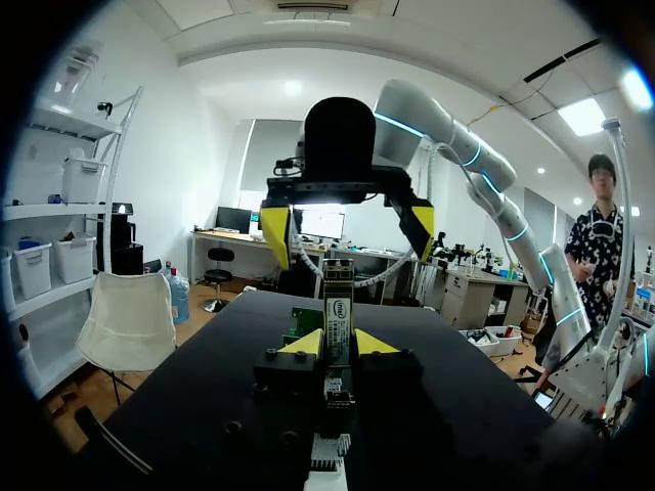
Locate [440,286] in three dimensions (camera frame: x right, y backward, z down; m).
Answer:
(1.170, -2.229, 0.416)

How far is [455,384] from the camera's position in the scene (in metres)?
0.312

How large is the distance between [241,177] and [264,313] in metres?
3.058

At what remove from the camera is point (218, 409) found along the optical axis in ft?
0.656

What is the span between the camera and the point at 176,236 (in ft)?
6.775

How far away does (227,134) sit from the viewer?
8.894 ft

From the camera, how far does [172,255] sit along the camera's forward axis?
201.2 centimetres

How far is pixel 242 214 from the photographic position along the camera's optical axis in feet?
9.750

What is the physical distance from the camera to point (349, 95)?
2.046 m

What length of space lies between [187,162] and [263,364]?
9.411ft

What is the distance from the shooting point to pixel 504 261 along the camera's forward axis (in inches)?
99.03

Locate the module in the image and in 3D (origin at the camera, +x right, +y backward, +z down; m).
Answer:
[339,306], at (0.001, -0.110, 0.029)

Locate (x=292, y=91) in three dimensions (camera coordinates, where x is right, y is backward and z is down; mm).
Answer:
(-546, -2034, -1909)

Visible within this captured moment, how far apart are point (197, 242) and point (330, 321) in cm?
301.0

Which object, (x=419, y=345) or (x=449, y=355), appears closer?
(x=449, y=355)

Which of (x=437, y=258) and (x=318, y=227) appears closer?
(x=437, y=258)

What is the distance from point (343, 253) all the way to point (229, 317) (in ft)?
7.489

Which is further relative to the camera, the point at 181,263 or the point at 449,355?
the point at 181,263
